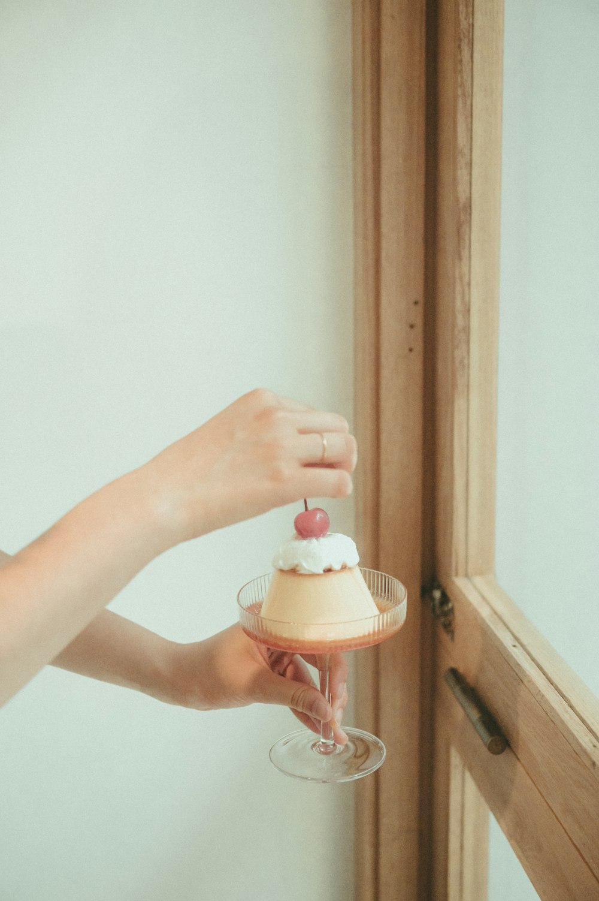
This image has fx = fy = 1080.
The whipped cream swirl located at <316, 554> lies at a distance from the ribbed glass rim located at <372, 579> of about 86 millimetres.
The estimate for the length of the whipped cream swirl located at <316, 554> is 49 millimetres.
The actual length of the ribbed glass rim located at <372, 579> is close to 107 millimetres.
